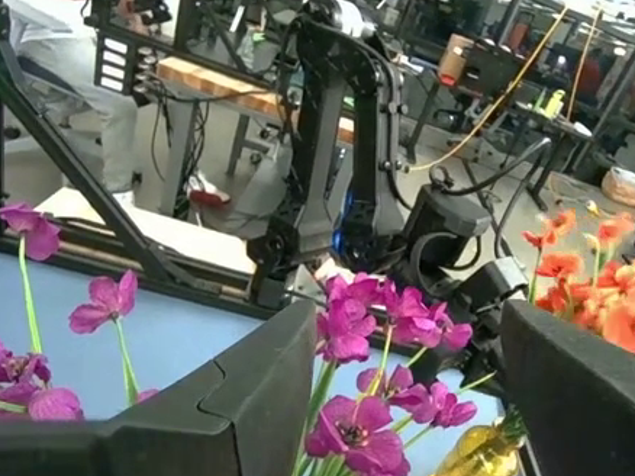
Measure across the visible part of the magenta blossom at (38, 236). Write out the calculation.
True span ~ 2.8 cm
Edge pixels: (16, 205), (51, 253)
Apparent span = sqrt((51 - 16)**2 + (253 - 205)**2) = 59 px
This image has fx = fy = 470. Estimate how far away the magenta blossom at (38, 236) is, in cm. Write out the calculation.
Depth = focal length * true span / apparent span = 470 * 2.8 / 59 = 22.3 cm
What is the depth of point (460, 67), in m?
3.998
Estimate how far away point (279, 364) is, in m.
0.075
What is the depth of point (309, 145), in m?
0.557
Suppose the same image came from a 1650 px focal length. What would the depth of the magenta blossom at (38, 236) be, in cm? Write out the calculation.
Depth = focal length * true span / apparent span = 1650 * 2.8 / 59 = 78.3 cm
